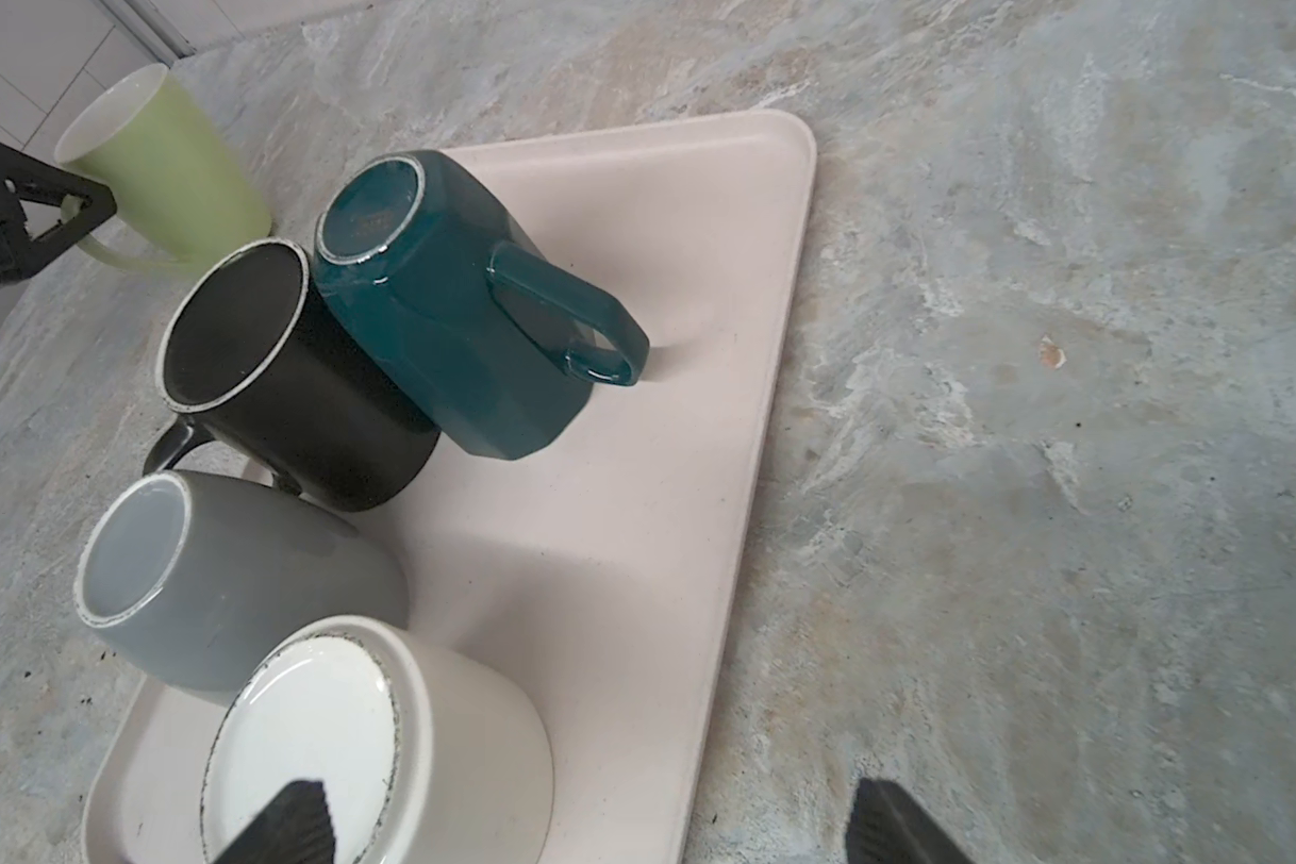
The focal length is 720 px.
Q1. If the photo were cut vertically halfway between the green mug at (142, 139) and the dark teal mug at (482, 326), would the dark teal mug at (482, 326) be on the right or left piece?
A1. right

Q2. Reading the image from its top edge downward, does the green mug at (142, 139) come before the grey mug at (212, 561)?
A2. yes

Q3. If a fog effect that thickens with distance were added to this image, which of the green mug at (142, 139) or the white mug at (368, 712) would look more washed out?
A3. the green mug

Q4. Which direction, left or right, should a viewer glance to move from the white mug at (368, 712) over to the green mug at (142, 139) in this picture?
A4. left

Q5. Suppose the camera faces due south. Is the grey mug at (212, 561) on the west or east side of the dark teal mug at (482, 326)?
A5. east

